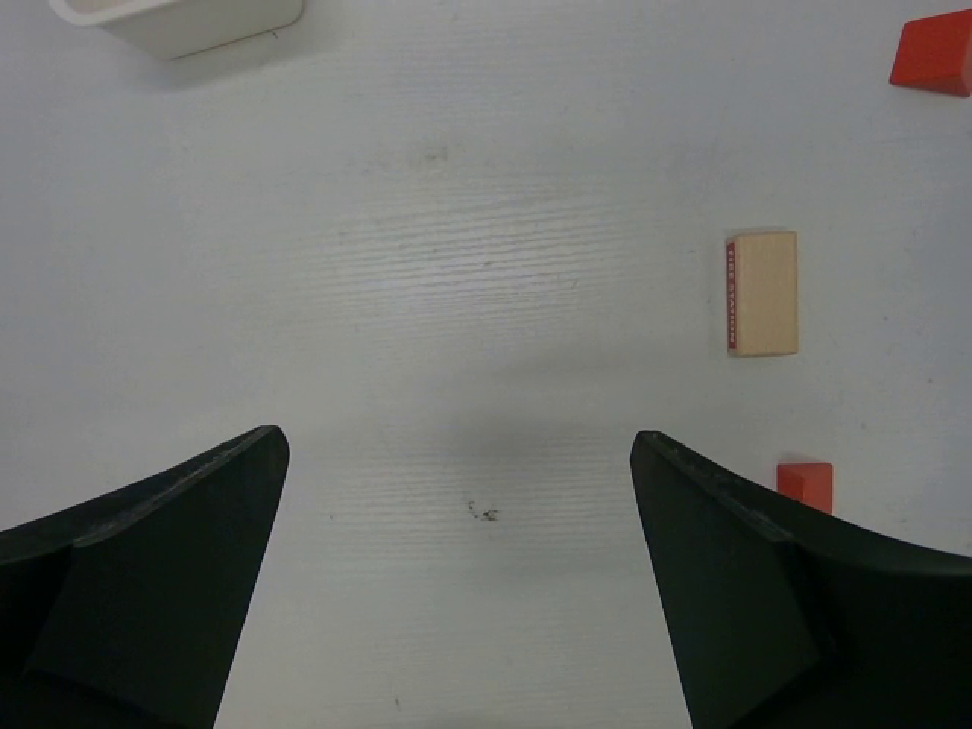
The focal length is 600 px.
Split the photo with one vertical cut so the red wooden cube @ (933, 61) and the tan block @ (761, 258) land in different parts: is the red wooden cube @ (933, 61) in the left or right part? right
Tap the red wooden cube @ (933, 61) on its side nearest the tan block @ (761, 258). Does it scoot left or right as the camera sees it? right
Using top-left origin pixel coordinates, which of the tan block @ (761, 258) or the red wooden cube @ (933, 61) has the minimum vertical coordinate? the red wooden cube
